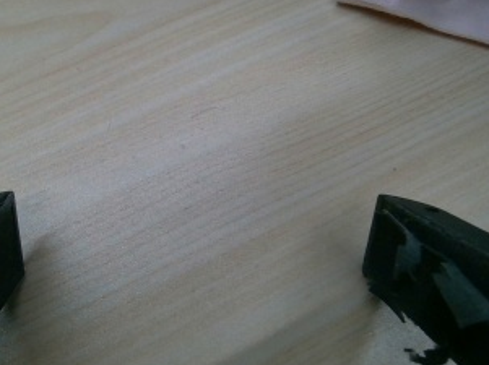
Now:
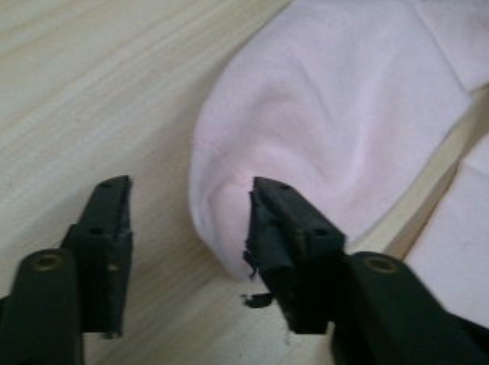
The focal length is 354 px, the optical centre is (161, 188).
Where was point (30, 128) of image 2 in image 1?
[186, 25]
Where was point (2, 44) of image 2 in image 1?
out of view
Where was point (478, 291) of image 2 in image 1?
out of view
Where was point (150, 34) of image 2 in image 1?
out of view
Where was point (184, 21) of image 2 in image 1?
out of view
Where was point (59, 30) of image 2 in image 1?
out of view
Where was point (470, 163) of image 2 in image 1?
out of view
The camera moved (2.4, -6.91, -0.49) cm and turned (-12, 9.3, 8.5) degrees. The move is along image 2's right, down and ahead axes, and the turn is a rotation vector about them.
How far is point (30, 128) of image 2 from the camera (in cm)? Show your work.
In image 1: (186, 25)
Lens distortion: small
With the camera's turn undone = (186, 25) rotated by (12, -9.3, -8.5) degrees = (94, -75)
Parallax in y = -75 - 128 = -203 px
Pixels from centre = -75 - 188 = -263 px
Depth = (focal length * move down - pixels from centre * move ahead) / parallax = (354 * (-6.91) - (-263) * (-0.49)) / (-203) = (-2446.14 - 128.87) / (-203) = -2575.01 / (-203) = 12.7 cm
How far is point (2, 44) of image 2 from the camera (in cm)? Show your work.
In image 1: out of view, so can't triangulate
Depth by eye ≈ 13.2 cm
